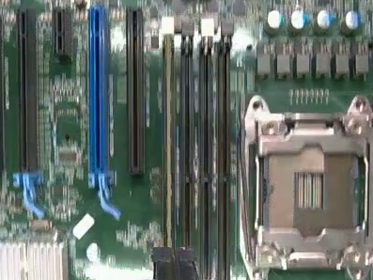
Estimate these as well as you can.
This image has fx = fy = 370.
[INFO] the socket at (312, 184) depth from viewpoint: 0.209 metres.
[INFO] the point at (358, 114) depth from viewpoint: 0.211 metres.
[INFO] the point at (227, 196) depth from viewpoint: 0.208 metres.
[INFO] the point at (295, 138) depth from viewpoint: 0.207 metres.
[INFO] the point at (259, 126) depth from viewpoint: 0.207 metres.
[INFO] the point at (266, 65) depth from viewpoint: 0.205 metres.
